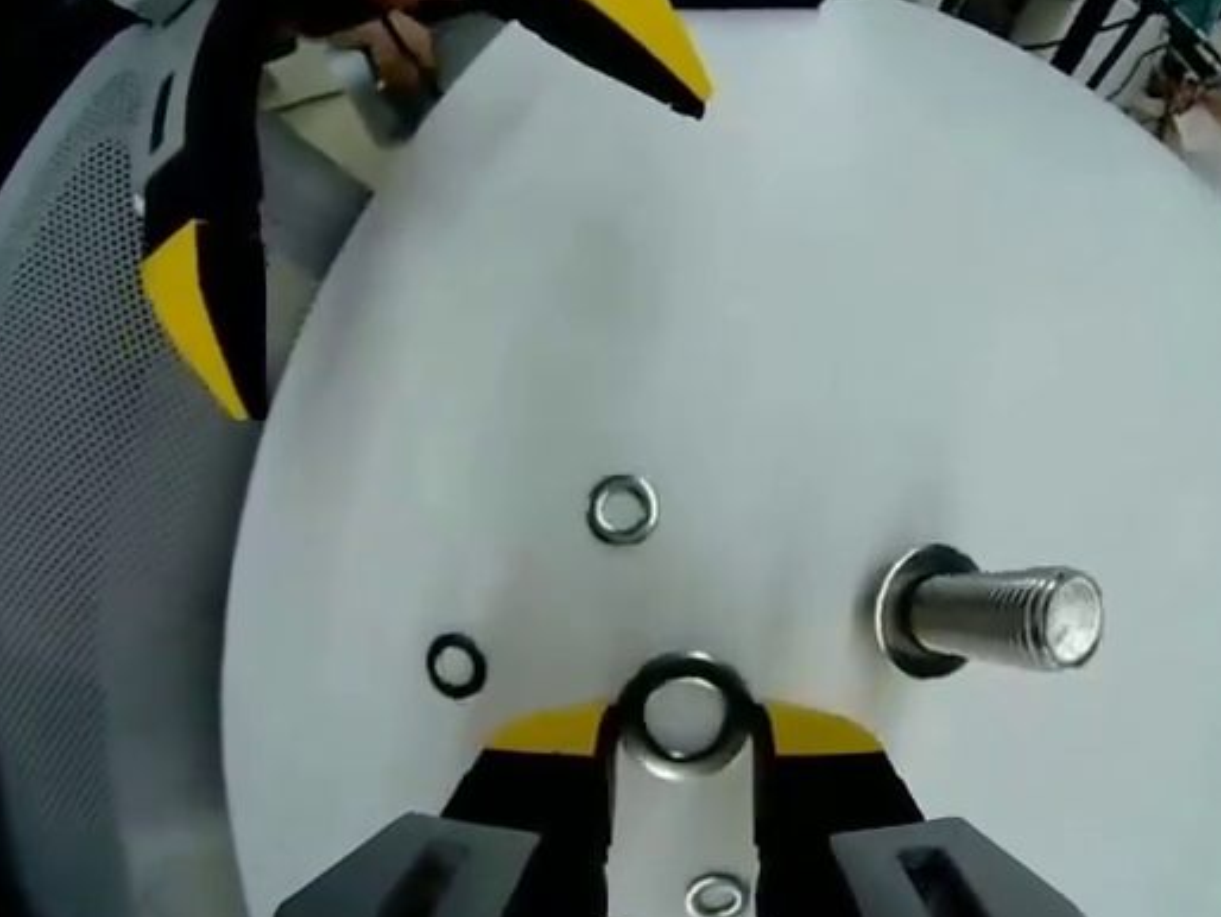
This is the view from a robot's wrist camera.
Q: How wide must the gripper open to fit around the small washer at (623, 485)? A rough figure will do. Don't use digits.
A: Two centimetres.
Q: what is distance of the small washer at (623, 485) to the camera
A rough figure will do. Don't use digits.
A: Fourteen centimetres.
